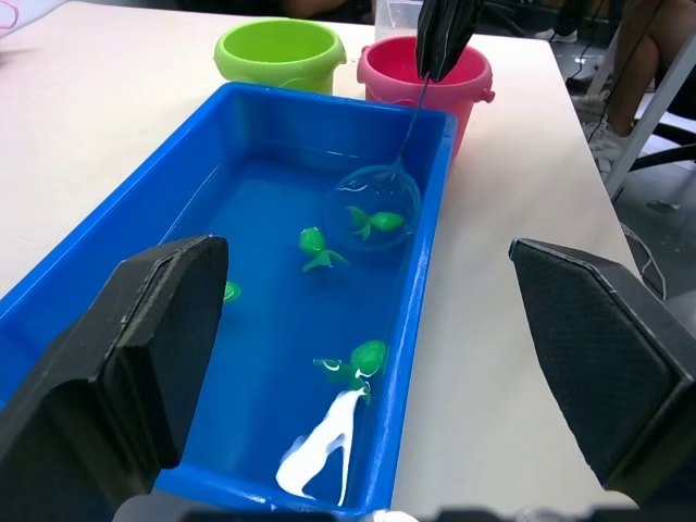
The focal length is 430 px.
Query: Given 50 cm, is the spot at <337, 390> nearer the camera than that? (yes/no)
Result: yes
Query: Not the pixel distance, the real one: how far is the spot at <562, 290> from the spot at <135, 475>? Give it in cm.
Result: Roughly 7.9 cm in a straight line.
Query: I need to know which is nearer the camera, the spot at <157, 249> or the spot at <204, 179>.
Result: The spot at <157, 249> is in front.
Query: How far is the spot at <637, 151> from me, looking through this camera? Give it in cm.
Result: Maybe 106.9 cm.
Query: The spot at <562, 290>: more than 5 cm from the lens or not? (yes/no)
Result: yes
Query: For this image, determine the depth of the spot at <135, 475>. Give it in cm.
Result: It's 6.4 cm away.
